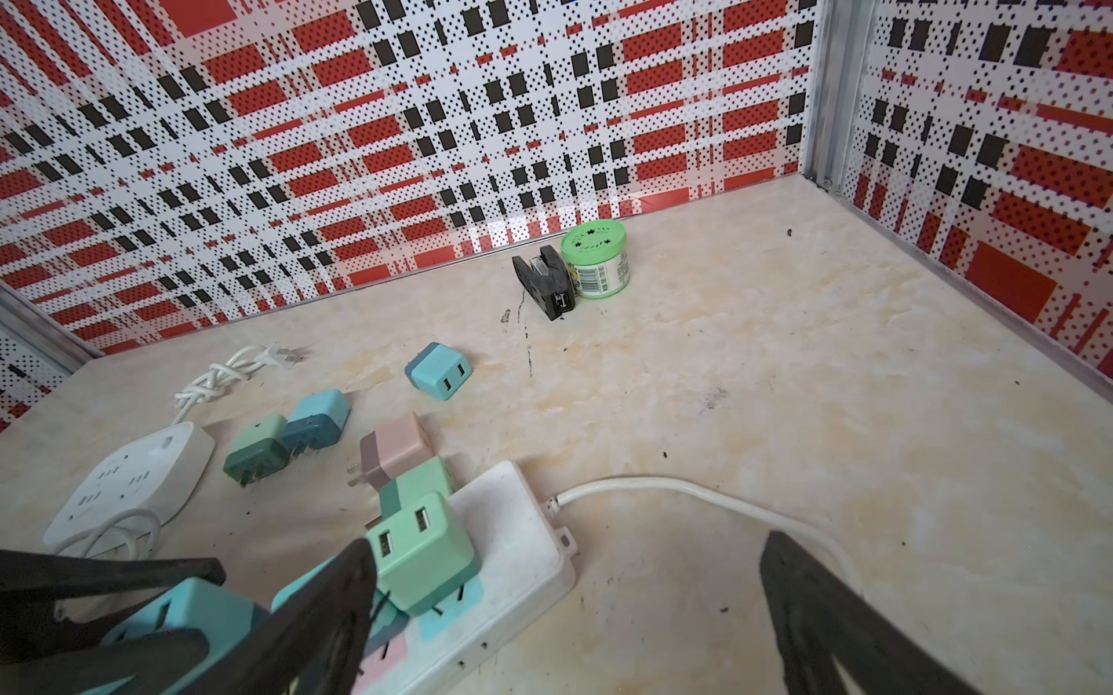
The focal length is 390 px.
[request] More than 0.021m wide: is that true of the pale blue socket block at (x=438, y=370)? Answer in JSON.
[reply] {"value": true}
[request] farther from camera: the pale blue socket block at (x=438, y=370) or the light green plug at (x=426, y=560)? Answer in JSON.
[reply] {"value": "pale blue socket block"}
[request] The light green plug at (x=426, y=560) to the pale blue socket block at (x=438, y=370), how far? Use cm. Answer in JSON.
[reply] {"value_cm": 18.8}
